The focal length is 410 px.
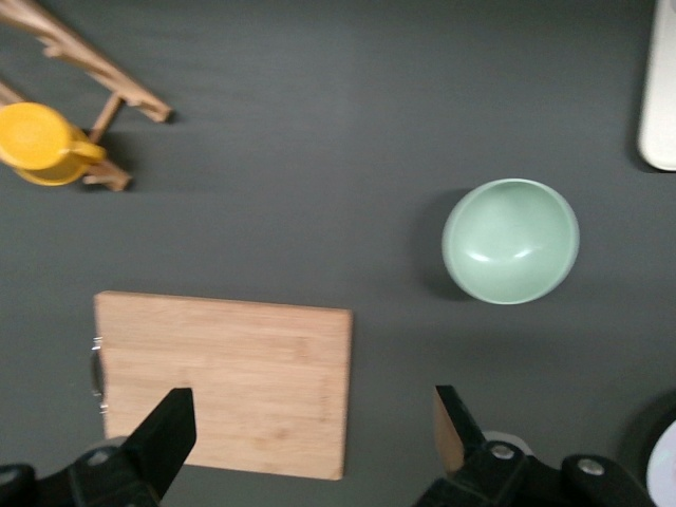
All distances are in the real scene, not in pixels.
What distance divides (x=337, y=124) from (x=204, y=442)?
454 millimetres

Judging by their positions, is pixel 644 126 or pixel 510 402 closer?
pixel 644 126

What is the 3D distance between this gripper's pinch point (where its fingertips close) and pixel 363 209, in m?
0.351

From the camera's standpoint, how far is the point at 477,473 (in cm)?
9.5

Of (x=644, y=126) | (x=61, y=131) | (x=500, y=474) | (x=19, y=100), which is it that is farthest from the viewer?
(x=19, y=100)

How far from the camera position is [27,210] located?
0.529 meters

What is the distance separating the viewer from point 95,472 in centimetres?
9.9

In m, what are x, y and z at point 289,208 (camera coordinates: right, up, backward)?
(-0.062, 0.060, -0.499)

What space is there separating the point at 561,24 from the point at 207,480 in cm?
72.7

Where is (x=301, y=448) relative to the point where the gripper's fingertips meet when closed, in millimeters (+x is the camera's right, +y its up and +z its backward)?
(-43, -192, -381)

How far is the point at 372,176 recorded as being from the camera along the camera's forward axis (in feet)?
1.587

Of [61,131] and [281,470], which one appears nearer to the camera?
[61,131]

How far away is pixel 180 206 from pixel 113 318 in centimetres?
17.5

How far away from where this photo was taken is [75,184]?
51.7 centimetres

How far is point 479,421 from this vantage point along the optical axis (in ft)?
1.740

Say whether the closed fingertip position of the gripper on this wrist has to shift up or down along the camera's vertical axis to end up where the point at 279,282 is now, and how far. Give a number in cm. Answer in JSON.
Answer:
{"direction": "up", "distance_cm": 3.1}

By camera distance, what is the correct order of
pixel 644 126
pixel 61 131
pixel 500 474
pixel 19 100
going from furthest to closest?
pixel 19 100, pixel 644 126, pixel 61 131, pixel 500 474

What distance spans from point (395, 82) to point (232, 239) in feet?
0.880

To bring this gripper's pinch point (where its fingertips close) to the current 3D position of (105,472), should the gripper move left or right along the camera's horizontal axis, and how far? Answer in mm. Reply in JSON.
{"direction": "left", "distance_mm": 47}

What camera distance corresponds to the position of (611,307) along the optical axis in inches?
19.22

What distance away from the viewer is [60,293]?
0.547 meters

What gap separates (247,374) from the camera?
53.1 cm

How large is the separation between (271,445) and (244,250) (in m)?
0.265

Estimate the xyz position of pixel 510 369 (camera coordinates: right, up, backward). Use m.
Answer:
(0.213, -0.140, -0.513)

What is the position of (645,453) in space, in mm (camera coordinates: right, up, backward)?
(389, -250, -519)

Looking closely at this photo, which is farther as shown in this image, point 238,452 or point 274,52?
point 238,452

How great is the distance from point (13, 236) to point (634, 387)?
821mm
